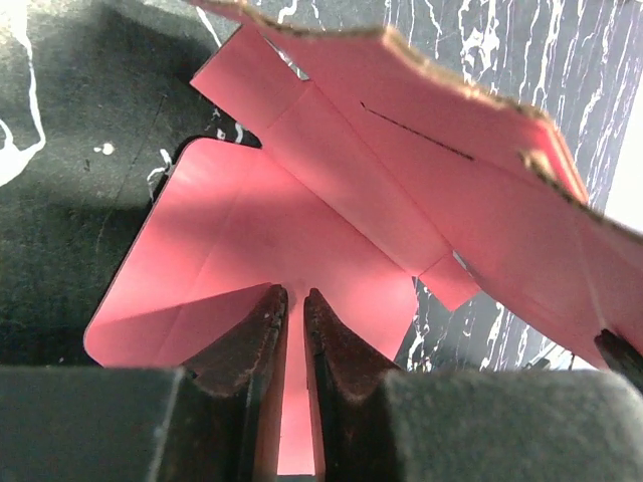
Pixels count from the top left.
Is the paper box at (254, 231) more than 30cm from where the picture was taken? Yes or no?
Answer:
No.
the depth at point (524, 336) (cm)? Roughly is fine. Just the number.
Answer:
45
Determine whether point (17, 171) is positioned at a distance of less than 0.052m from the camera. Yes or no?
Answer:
No.
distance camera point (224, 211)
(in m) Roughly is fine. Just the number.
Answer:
0.12
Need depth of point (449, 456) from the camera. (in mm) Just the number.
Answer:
30
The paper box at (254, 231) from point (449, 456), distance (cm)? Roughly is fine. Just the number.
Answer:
11
